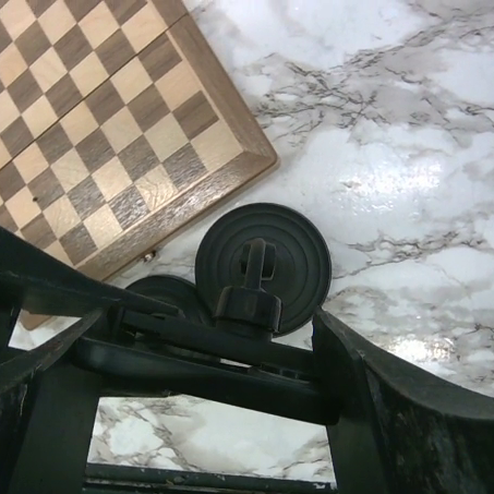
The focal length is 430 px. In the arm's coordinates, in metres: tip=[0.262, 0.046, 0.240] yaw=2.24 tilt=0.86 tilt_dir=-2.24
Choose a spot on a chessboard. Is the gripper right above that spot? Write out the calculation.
Chessboard: at (88, 122)
Where the gripper would land: (219, 316)
Gap right in the image ≈ -0.173 m
Gap up in the image ≈ 0.137 m
Image right, in the arm's axes = (cos(yaw), sin(yaw)) = (cos(2.24), sin(2.24)) = (-0.620, 0.784)
Image up, in the arm's axes = (-sin(yaw), cos(yaw)) = (-0.784, -0.620)
Move = gap right * image right + gap up * image up = -0.173 * (-0.620, 0.784) + 0.137 * (-0.784, -0.620) = (0.000, -0.221) m
Target = tip + move = (0.262, 0.046) + (0.000, -0.221) = (0.262, -0.175) m
Distance to move = sqrt(0.000^2 + (-0.221)^2) = 0.221 m
Lined up (within 0.02 m)? 0.221 >= 0.02, so no
